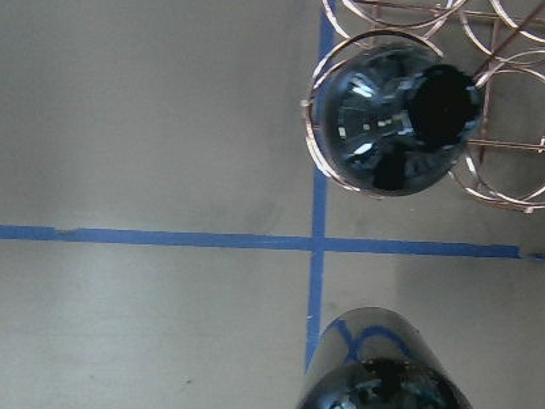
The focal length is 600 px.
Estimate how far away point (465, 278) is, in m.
0.462
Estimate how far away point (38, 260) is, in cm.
43.9
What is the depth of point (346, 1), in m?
0.402
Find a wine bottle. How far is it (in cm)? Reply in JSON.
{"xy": [401, 111], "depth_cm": 19.3}
